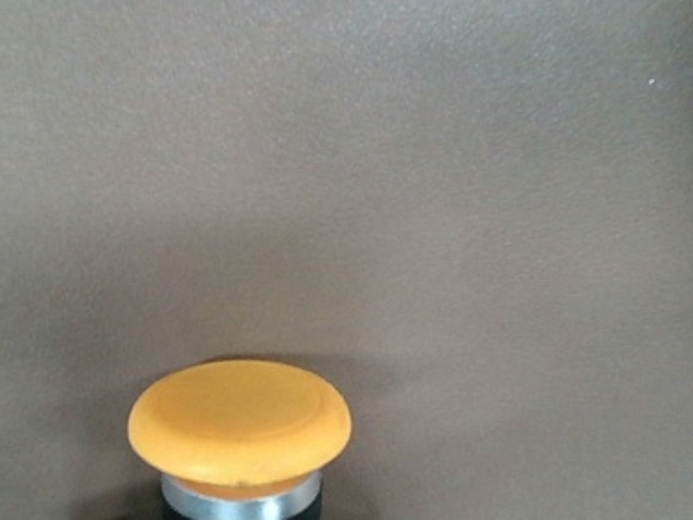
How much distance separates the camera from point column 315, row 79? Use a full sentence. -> Looking through the camera, point column 315, row 79 is about 13.1cm away.
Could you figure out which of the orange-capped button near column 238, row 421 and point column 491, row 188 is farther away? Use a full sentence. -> Comparing how far the orange-capped button near column 238, row 421 and point column 491, row 188 are from the camera, the farther is point column 491, row 188.
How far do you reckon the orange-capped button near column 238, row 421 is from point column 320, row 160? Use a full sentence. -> The Euclidean distance from the orange-capped button near column 238, row 421 to point column 320, row 160 measures 5.0cm.
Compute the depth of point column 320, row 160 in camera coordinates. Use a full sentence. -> From where the picture was taken, point column 320, row 160 is about 13.4cm away.
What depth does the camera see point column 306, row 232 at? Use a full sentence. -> The distance from the camera to point column 306, row 232 is 13.6cm.
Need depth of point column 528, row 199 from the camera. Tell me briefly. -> Point column 528, row 199 appears at a camera distance of 14.1cm.
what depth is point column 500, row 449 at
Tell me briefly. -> The scene depth at point column 500, row 449 is 15.2cm.
